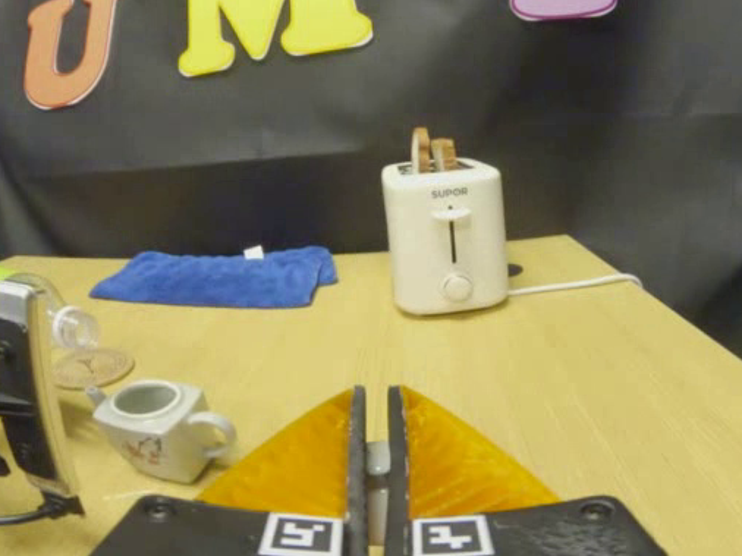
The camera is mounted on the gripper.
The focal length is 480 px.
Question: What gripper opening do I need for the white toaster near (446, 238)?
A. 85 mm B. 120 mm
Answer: B. 120 mm

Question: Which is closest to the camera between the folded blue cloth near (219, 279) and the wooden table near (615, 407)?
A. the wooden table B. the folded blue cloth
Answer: A. the wooden table

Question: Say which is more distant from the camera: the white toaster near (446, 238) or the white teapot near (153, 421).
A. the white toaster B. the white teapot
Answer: A. the white toaster

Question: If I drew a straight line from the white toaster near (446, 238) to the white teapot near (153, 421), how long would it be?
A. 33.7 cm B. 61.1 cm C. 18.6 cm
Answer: A. 33.7 cm

